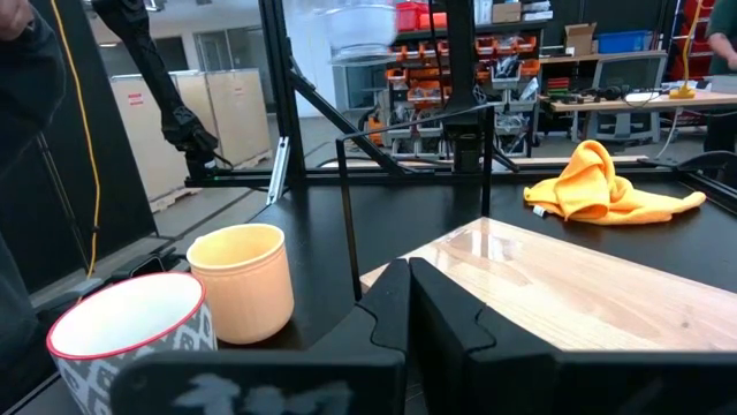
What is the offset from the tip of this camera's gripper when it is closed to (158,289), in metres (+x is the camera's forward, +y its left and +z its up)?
(0.143, 0.155, -0.037)

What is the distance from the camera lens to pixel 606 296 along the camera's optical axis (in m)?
0.293

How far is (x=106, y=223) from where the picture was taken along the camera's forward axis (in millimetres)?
2310

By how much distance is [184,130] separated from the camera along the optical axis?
77.5 cm

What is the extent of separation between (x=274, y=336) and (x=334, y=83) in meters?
4.794

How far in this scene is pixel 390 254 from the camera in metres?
0.482

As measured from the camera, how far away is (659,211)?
501 mm

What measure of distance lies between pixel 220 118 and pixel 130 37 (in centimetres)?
291.9

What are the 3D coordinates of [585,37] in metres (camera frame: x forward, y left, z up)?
(3.514, -2.058, 1.634)

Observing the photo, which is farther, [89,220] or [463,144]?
[89,220]

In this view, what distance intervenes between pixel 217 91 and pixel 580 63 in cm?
334.9

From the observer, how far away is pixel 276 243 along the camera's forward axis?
1.108 feet

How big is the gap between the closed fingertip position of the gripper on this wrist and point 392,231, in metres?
0.440

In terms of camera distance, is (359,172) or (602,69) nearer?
(359,172)

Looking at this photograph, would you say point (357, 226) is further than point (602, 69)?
No

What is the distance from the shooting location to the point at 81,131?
7.187 ft

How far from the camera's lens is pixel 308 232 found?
0.568 metres

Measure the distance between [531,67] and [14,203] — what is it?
284.9 centimetres

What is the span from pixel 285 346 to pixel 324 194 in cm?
41.5

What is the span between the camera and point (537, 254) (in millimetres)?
366

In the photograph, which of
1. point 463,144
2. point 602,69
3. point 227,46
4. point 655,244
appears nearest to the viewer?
point 655,244

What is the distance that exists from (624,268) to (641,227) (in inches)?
8.32

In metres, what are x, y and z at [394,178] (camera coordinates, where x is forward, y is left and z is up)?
(0.753, -0.049, 0.062)

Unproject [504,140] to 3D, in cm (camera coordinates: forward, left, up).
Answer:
(237.4, -86.4, 43.9)

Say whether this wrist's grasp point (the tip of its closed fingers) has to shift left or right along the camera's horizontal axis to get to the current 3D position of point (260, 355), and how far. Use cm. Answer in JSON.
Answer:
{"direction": "left", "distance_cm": 2.1}

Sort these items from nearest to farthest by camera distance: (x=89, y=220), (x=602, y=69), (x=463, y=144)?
1. (x=463, y=144)
2. (x=89, y=220)
3. (x=602, y=69)

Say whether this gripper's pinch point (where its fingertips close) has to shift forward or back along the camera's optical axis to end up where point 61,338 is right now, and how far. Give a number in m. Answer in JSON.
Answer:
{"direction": "forward", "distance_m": 0.095}
